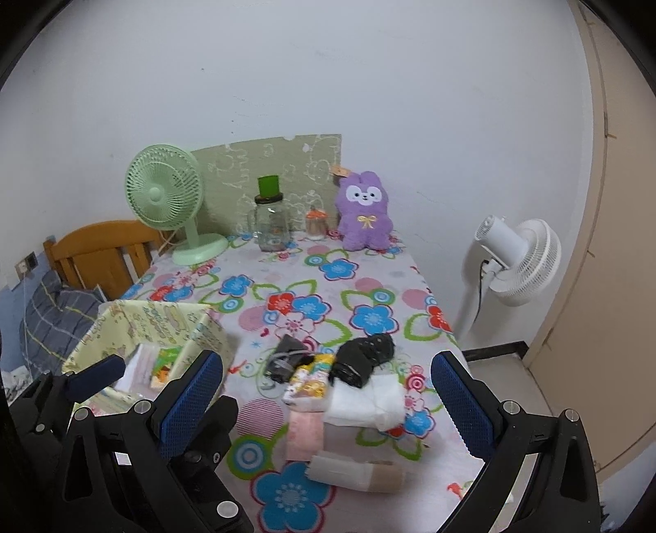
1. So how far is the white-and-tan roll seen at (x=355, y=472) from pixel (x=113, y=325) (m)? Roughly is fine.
~0.38 m.
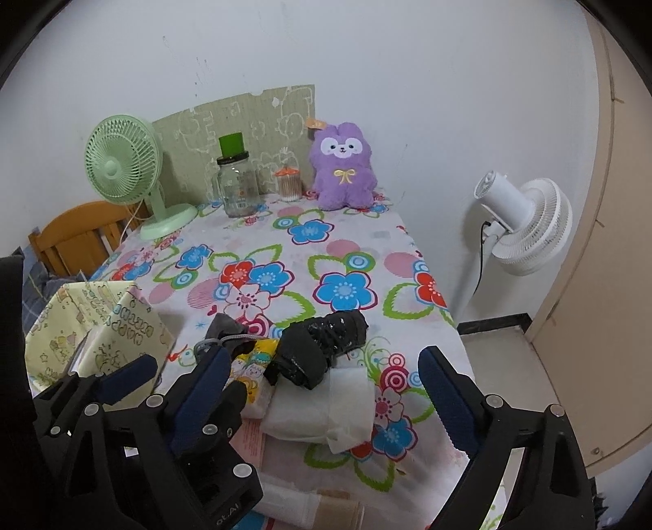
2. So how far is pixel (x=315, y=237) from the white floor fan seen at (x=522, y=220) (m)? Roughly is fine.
~0.51 m.
